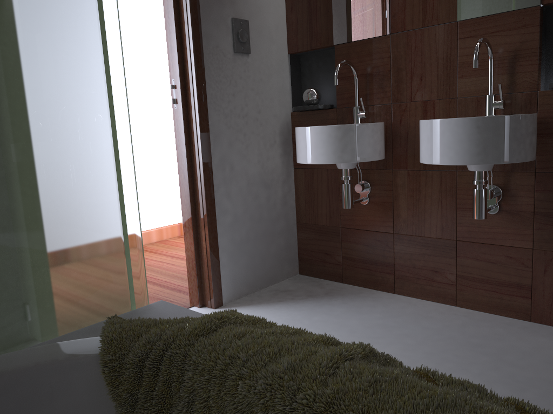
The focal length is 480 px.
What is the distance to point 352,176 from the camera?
2.49m

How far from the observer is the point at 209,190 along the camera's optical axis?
2298 millimetres

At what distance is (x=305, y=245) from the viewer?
9.15 feet

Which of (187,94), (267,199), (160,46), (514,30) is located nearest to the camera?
(514,30)

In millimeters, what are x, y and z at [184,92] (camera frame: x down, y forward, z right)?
(-538, 2246, -432)

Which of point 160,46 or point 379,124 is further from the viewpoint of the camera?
point 160,46

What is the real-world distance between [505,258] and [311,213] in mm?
1044

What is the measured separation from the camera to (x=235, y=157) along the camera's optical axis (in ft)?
7.91

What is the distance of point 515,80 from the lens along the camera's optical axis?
1913 millimetres

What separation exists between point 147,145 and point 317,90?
181cm

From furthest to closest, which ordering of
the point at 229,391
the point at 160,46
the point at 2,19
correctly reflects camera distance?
the point at 160,46
the point at 2,19
the point at 229,391

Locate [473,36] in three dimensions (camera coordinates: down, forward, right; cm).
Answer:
(-71, 199, 82)

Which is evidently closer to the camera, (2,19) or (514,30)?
(2,19)

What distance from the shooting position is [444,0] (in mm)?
2047

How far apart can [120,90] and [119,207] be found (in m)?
0.27

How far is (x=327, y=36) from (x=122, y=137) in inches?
64.6

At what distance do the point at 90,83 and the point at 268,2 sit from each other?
1.70 metres

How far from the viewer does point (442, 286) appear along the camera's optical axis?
2.26 metres

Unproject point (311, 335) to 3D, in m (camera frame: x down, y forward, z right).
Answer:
(0.22, 0.83, 0.06)

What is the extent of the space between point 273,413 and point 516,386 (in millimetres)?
1211

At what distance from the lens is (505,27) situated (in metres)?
1.91

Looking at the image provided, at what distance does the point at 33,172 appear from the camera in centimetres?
98

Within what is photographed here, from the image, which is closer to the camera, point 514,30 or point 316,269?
point 514,30
